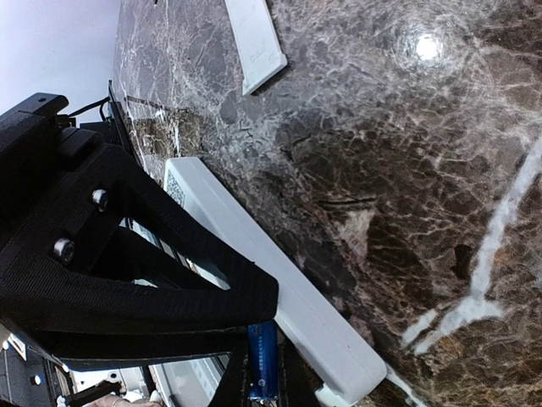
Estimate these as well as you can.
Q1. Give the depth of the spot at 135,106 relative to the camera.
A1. 31.0 cm

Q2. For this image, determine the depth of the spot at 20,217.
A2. 6.1 cm

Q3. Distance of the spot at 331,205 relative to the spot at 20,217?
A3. 9.3 cm

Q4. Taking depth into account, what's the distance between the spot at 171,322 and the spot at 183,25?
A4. 18.5 cm

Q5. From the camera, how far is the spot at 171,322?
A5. 6.9 cm

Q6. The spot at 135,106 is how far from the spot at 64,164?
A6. 26.8 cm

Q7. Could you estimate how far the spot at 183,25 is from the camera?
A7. 16.8 cm

